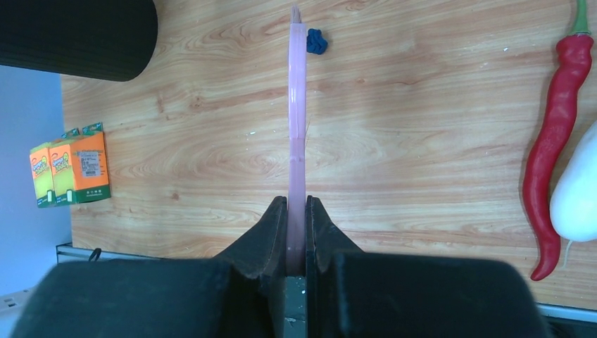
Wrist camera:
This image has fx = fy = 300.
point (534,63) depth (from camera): 30.6 cm
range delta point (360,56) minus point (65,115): -30.4 cm
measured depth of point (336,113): 40.1 cm
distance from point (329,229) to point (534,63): 33.6 cm
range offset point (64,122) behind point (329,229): 58.9 cm
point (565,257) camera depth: 29.4 cm
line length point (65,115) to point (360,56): 68.5 cm
